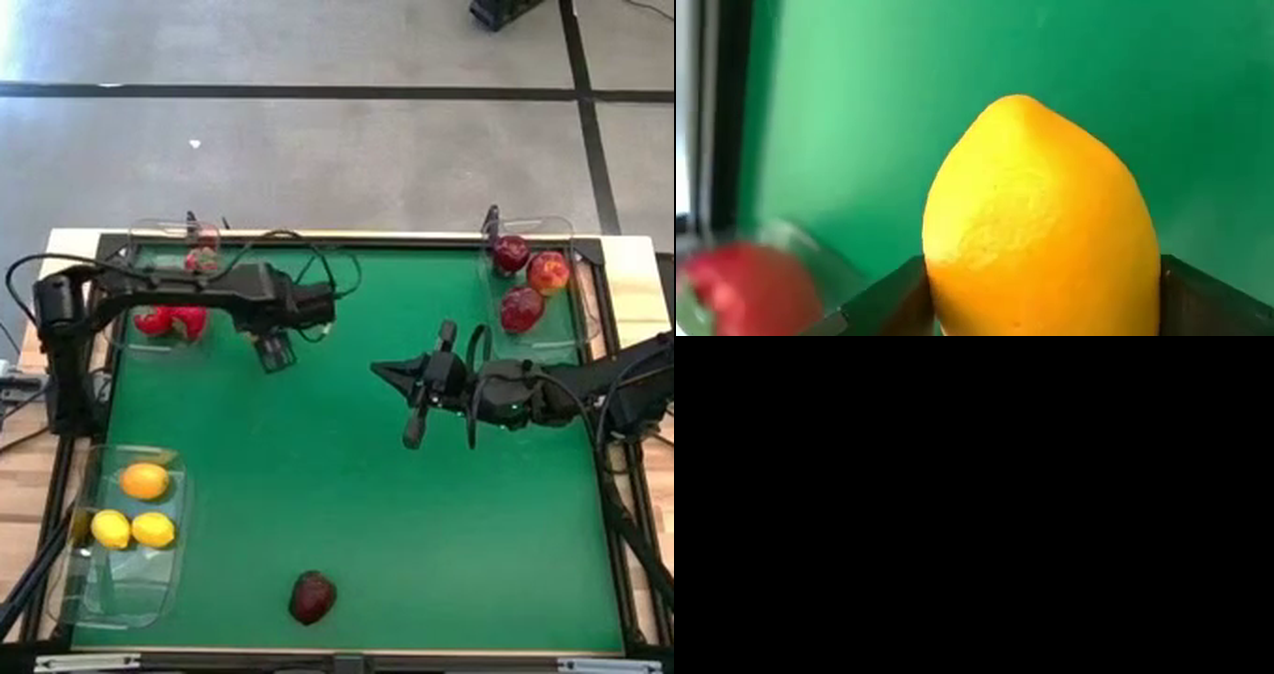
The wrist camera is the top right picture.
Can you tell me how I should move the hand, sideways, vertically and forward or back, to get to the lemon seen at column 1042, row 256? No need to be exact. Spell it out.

Zero centimetres to the left; two centimetres up; two centimetres back

